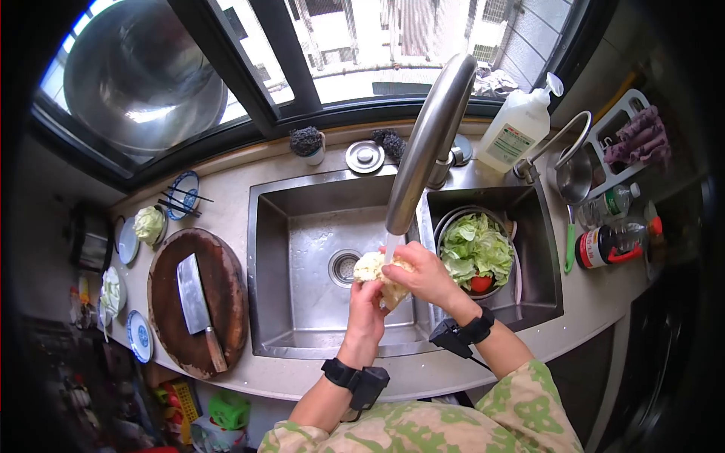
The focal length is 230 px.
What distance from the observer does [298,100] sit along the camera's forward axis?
0.438 metres

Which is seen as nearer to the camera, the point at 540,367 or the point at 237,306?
the point at 540,367

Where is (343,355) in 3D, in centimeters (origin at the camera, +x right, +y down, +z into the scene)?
(-2.7, 17.7, 30.7)

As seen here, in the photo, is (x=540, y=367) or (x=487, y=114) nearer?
(x=540, y=367)

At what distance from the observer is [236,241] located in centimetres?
50.4

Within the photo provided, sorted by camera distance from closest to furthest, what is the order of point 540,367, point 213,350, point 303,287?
1. point 540,367
2. point 213,350
3. point 303,287

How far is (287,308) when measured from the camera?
0.621 metres

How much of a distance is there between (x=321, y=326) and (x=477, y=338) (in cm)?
45.3

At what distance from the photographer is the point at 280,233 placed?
649 mm

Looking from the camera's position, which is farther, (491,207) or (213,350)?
(491,207)

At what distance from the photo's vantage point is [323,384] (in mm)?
289

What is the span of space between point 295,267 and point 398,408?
0.480 metres

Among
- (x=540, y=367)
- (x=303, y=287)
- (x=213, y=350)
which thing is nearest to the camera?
(x=540, y=367)

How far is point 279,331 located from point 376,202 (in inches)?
18.18

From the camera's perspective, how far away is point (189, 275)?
17.37 inches

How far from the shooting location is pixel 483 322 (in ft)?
0.905

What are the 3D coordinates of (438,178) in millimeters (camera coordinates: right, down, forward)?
(163, -120, 469)

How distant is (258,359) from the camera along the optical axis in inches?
16.98

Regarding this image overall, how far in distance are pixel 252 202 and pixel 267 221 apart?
0.064m

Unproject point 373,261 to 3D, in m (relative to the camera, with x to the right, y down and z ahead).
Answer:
(0.018, 0.045, 0.377)

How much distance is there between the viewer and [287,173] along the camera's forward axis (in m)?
0.533

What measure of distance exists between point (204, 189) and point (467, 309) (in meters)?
0.688

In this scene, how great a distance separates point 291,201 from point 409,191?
0.584 m
